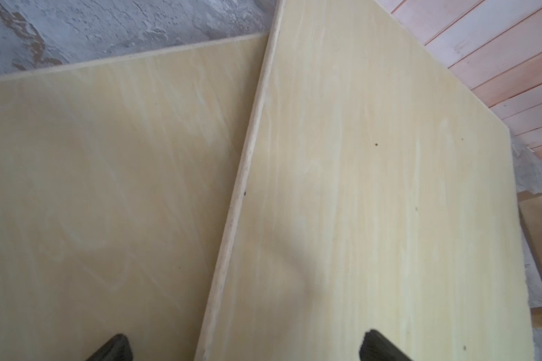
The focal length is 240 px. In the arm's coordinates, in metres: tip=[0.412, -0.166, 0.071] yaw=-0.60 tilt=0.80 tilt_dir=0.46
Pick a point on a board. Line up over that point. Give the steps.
Board: pixel (74, 166)
Spot straight below the gripper: (244, 338)
Gap right in the image ~ -0.068 m
Gap up in the image ~ 0.066 m
Image right, in the arm's axes = (cos(yaw), sin(yaw)) = (cos(-0.60), sin(-0.60)) = (0.825, -0.565)
Image up, in the arm's axes = (-sin(yaw), cos(yaw)) = (0.565, 0.825)
Move = gap right * image right + gap up * image up = -0.068 * (0.825, -0.565) + 0.066 * (0.565, 0.825) = (-0.019, 0.093) m
Target = tip + move = (0.412, -0.166) + (-0.019, 0.093) = (0.393, -0.073) m
Distance to move = sqrt((-0.019)**2 + 0.093**2) = 0.095 m
Lined up to begin with (within 0.02 m)? 0.095 >= 0.02, so no
